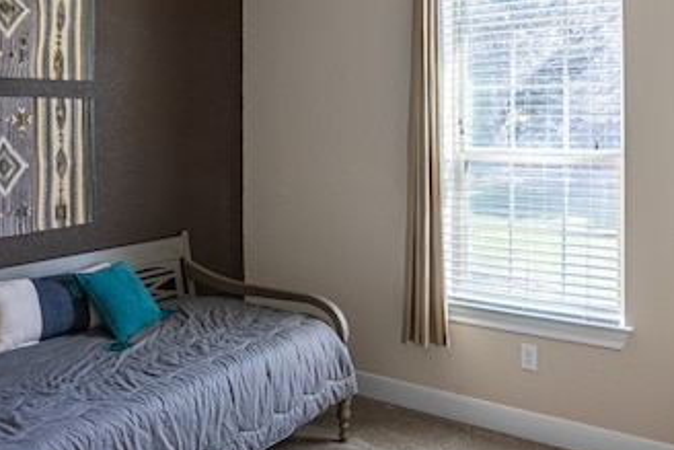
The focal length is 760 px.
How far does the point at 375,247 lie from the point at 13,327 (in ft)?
5.95

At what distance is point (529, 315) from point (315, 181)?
1384 mm

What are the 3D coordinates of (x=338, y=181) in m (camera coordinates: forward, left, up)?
(4.18, -0.01, 0.24)

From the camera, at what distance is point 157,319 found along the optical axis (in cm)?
353

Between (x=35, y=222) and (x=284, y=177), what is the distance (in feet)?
4.73

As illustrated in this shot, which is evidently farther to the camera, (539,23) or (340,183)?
(340,183)

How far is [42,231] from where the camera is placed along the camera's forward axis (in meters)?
3.46

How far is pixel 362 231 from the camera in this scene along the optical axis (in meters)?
4.11

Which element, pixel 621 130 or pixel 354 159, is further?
pixel 354 159

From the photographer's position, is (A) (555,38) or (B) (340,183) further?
(B) (340,183)

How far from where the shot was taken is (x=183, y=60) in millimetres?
4108

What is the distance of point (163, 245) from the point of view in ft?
13.2

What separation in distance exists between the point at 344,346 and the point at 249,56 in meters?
1.85

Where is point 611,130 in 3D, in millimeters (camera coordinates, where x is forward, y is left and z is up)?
(3318, -1198, 415)

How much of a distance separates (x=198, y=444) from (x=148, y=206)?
1.56 metres

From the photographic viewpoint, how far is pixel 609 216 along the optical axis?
335cm

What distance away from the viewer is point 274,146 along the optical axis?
4408mm

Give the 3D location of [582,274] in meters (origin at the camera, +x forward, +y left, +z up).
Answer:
(3.45, -1.10, -0.22)

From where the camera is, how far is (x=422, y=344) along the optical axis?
3.87 meters

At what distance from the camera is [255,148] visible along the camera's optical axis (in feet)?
14.8

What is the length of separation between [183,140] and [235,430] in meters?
1.78
